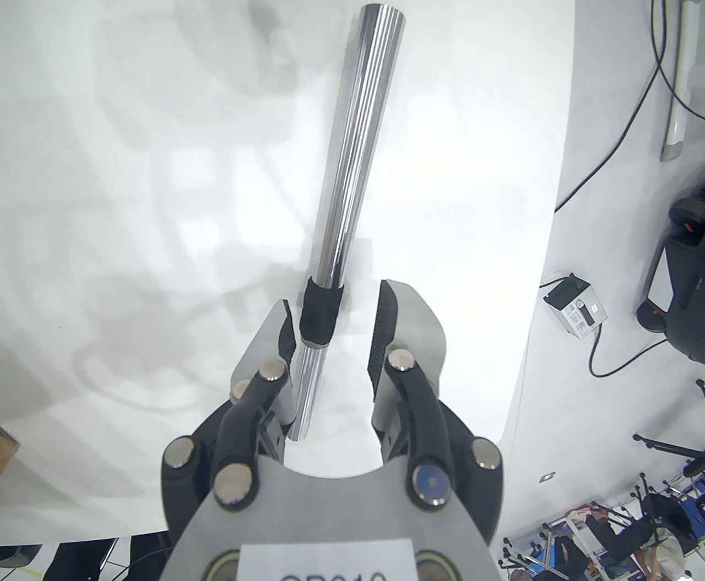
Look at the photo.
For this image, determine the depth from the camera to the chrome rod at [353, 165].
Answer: 112 mm
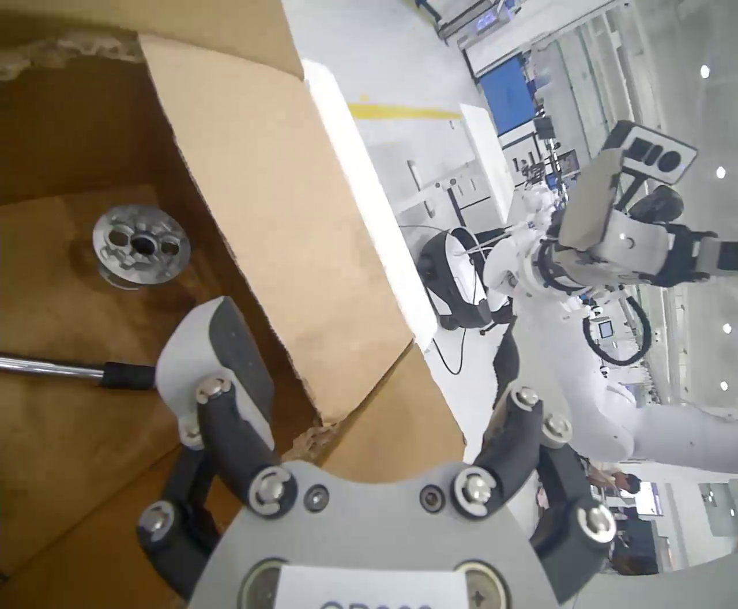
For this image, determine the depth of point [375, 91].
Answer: 2123 mm
